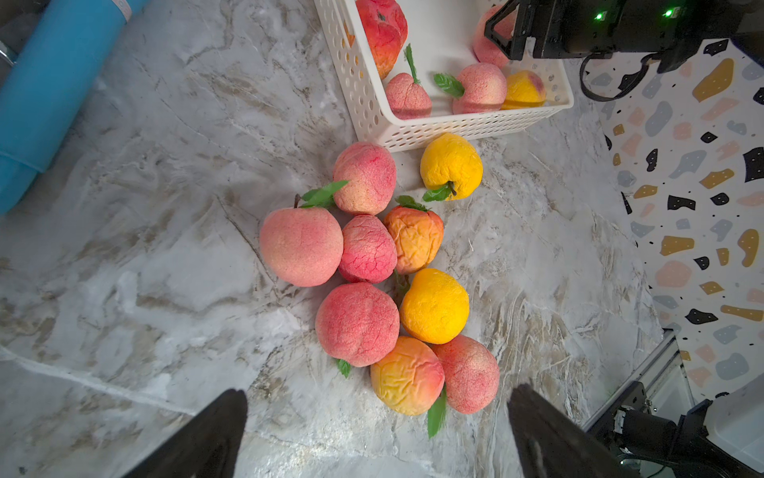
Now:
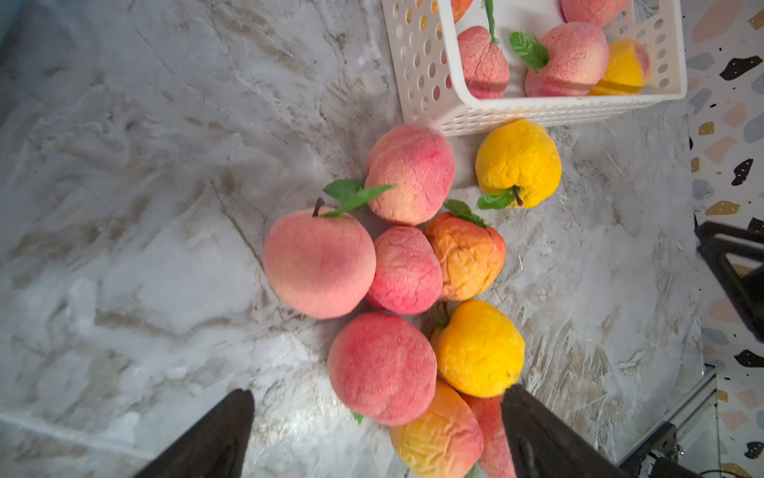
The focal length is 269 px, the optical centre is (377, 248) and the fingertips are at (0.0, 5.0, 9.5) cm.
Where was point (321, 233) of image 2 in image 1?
[299, 216]
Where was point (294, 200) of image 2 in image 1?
[280, 206]
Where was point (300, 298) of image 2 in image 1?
[288, 265]
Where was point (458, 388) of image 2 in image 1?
[421, 336]
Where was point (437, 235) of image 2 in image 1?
[391, 221]
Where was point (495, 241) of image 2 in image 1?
[432, 218]
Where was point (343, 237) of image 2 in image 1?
[315, 218]
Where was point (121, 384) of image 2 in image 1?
[156, 351]
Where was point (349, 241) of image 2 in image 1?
[320, 220]
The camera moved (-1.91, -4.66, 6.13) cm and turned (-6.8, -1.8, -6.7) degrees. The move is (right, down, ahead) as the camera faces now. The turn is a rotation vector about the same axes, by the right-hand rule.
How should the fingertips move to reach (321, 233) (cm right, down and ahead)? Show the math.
In image 1: (299, 216)
Lens distortion: small
With the camera's turn undone = (299, 216) rotated by (6.8, 1.8, 6.7) degrees = (313, 175)
Parallax in y = 175 - 233 = -58 px
Pixels from centre = 175 - 248 = -73 px
Depth = (focal length * move down - pixels from centre * move ahead) / parallax = (269 * (-4.66) - (-73) * 6.13) / (-58) = (-1253.54 - (-447.49)) / (-58) = -806.05 / (-58) = 13.9 cm
Right of the camera = (x - centre x) * depth / focal length = (321 - 377) * 13.9 / 269 = -2.9 cm
Down from the camera = (y - centre y) * depth / focal length = (233 - 248) * 13.9 / 269 = -0.8 cm
From the fingertips = (right, down, depth) - fingertips = (-2.9, -0.8, 13.9) - (0.0, 5.0, 9.5) = (-2.9, -5.8, 4.4) cm
Between the fingers? no
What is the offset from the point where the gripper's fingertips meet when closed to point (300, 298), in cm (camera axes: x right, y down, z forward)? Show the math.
In image 1: (288, 265)
Lens distortion: small
With the camera's turn undone = (288, 265) rotated by (6.8, 1.8, 6.7) degrees = (298, 223)
Parallax in y = 223 - 298 = -75 px
Pixels from centre = 223 - 248 = -25 px
Depth = (focal length * move down - pixels from centre * move ahead) / parallax = (269 * (-4.66) - (-25) * 6.13) / (-75) = (-1253.54 - (-153.25)) / (-75) = -1100.29 / (-75) = 14.7 cm
Right of the camera = (x - centre x) * depth / focal length = (300 - 377) * 14.7 / 269 = -4.2 cm
Down from the camera = (y - centre y) * depth / focal length = (298 - 248) * 14.7 / 269 = 2.7 cm
From the fingertips = (right, down, depth) - fingertips = (-4.2, 2.7, 14.7) - (0.0, 5.0, 9.5) = (-4.2, -2.3, 5.2) cm
Between the fingers? no
